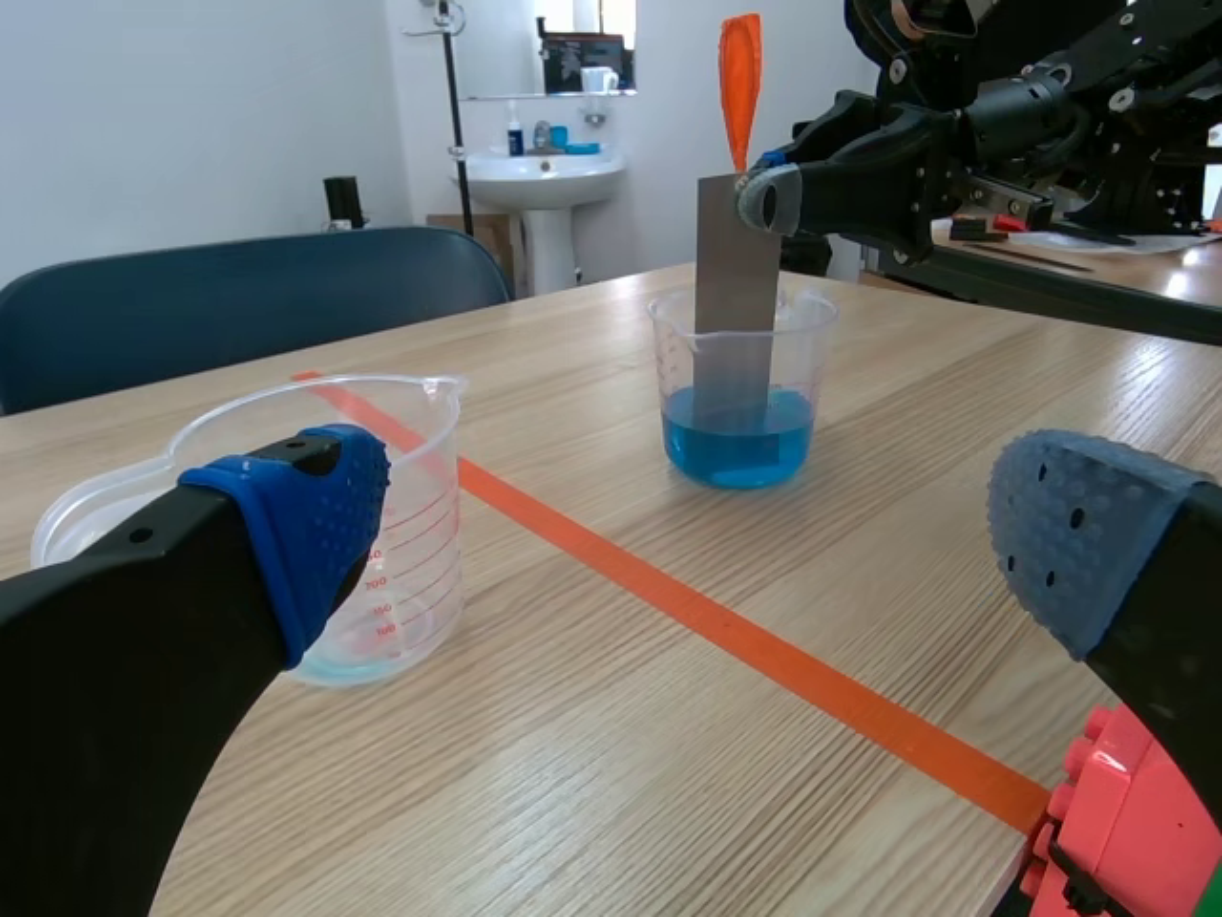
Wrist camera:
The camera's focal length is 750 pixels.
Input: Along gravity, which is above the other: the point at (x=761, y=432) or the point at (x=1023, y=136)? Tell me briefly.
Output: It's the point at (x=1023, y=136).
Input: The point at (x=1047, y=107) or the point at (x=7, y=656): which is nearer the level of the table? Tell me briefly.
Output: It's the point at (x=7, y=656).
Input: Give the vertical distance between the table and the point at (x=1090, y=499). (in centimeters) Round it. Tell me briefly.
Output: Its height is 14 centimeters.
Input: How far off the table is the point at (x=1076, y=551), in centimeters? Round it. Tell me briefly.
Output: Its height is 13 centimeters.
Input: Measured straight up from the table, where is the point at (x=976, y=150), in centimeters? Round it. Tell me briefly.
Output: It's 16 centimeters up.
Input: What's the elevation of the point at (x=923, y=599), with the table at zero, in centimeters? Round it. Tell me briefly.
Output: It's 0 centimeters up.
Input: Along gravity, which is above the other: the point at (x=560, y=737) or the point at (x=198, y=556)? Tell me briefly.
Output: It's the point at (x=198, y=556).
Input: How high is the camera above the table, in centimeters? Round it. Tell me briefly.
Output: It's 18 centimeters up.
